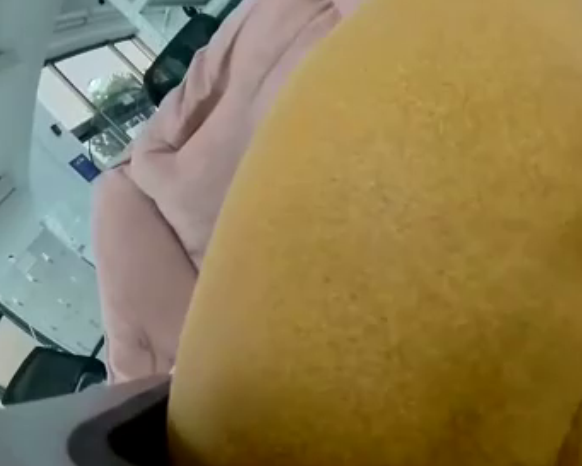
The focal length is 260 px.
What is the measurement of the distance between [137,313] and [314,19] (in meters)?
0.454

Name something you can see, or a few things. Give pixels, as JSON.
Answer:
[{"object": "black chair", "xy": [50, 372]}, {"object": "orange pillow", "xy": [427, 244]}]

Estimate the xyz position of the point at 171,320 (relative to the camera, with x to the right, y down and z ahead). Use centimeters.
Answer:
(-19.1, 13.2, 38.6)

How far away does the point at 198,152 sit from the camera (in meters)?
0.329

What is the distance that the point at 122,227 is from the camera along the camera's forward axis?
420 millimetres

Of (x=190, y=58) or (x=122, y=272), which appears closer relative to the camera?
(x=122, y=272)

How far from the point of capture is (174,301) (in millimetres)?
395

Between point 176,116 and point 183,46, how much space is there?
0.736 m

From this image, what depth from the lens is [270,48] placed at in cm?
24.6

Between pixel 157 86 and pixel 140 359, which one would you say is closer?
pixel 140 359

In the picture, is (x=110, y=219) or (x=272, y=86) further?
(x=110, y=219)

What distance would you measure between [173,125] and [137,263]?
22.0 cm

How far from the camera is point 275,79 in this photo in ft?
0.832

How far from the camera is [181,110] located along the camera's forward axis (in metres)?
0.324

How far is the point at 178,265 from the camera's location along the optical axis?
0.414 m

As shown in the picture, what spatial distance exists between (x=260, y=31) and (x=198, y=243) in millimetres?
296

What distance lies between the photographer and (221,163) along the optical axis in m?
0.316

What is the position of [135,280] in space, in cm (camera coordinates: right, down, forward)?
(-25.2, 7.2, 39.4)
